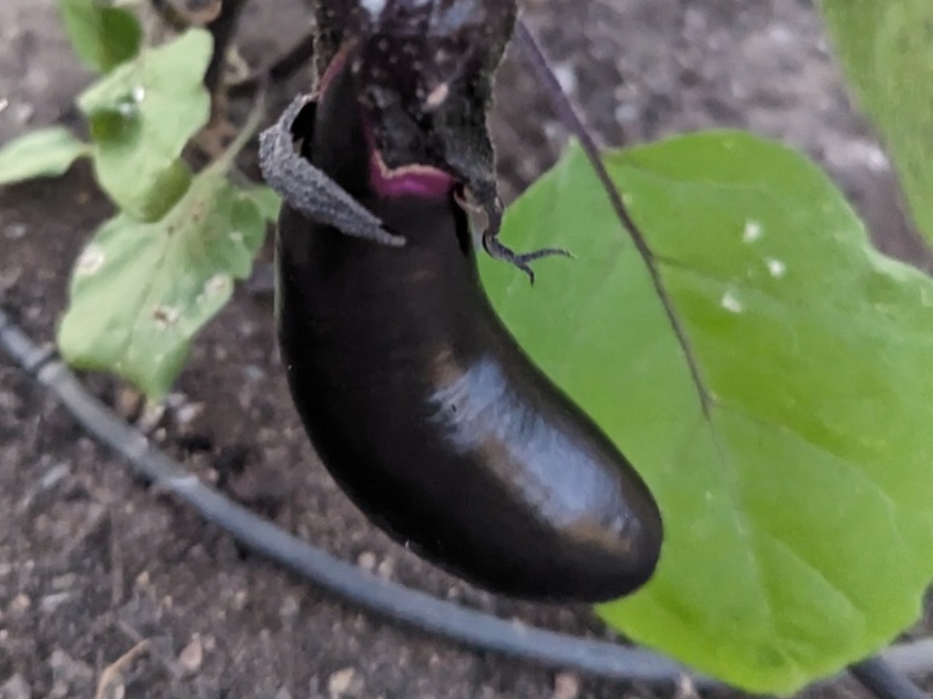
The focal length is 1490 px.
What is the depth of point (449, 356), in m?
0.28
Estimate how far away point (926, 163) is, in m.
0.29
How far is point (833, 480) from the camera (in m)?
0.34
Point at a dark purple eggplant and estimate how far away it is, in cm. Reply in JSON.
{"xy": [442, 384], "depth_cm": 27.9}
